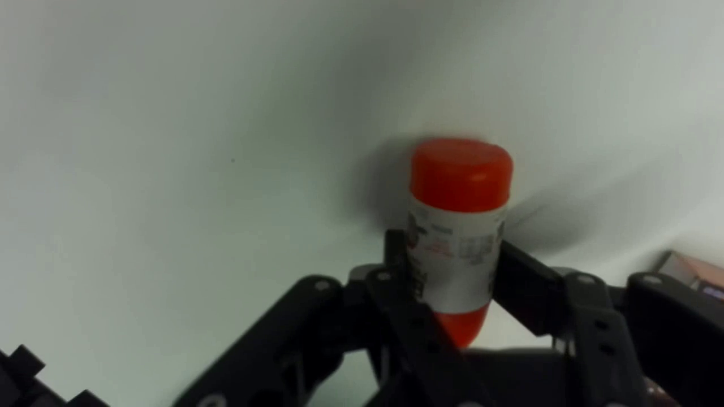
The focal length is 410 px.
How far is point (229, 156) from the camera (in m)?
0.167
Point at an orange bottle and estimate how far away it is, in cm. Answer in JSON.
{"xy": [457, 249], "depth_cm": 13.6}
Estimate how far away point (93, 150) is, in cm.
17.5
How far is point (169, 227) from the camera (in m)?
0.187
